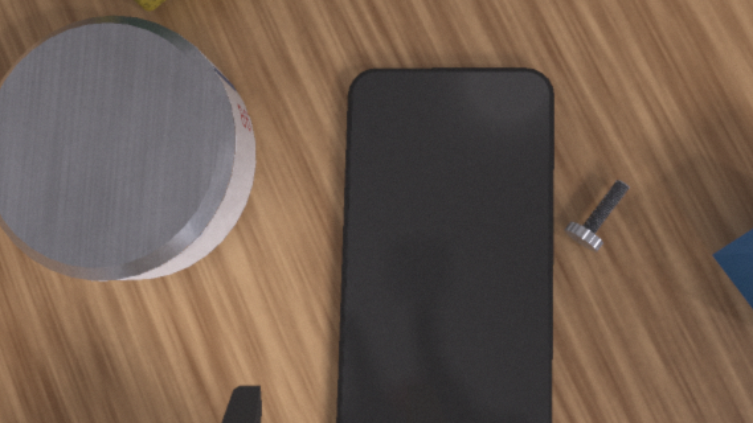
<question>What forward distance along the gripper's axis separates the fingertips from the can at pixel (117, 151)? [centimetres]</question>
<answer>Something like 9.4 cm.</answer>
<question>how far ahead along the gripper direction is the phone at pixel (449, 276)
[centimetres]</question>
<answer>Around 8.3 cm forward.</answer>
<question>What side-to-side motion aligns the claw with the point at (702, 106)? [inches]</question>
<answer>It's 4.8 in right.</answer>
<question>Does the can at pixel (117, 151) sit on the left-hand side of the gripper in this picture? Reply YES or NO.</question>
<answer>YES</answer>
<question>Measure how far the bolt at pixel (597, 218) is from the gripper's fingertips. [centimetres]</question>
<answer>Distance is 12.3 cm.</answer>
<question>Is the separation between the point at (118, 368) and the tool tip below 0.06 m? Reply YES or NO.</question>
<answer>NO</answer>
